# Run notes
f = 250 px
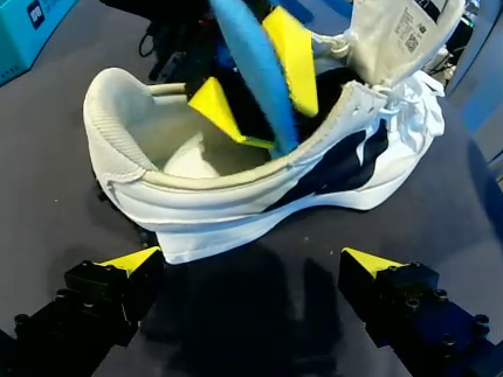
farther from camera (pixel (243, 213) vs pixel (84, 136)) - Pixel (84, 136)
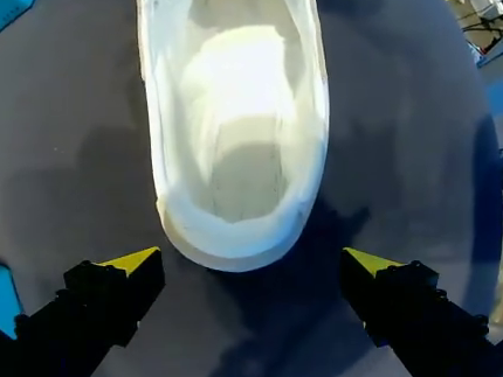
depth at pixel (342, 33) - 18.9cm
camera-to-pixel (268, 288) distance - 19.2cm
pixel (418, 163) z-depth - 18.8cm
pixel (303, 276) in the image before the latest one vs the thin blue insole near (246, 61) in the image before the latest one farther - Pixel (303, 276) in the image before the latest one
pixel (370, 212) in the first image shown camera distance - 18.9cm
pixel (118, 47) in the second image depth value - 19.3cm
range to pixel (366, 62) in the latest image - 18.8cm
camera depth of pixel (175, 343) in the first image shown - 14.1cm
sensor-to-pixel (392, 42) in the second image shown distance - 18.7cm
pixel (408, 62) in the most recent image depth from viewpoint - 18.7cm
